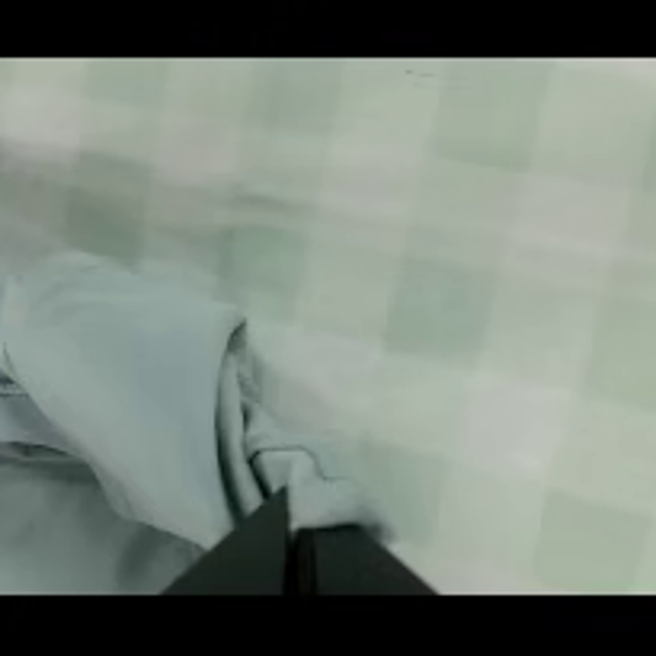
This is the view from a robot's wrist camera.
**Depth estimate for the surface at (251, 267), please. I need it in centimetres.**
32.0 cm.

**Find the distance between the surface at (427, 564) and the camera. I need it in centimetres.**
30.8 cm.

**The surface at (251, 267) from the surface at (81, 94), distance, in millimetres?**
113 mm.

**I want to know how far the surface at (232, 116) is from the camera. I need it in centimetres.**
31.9 cm.

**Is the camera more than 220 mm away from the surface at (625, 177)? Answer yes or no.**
Yes.

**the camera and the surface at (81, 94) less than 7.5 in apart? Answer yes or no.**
No.

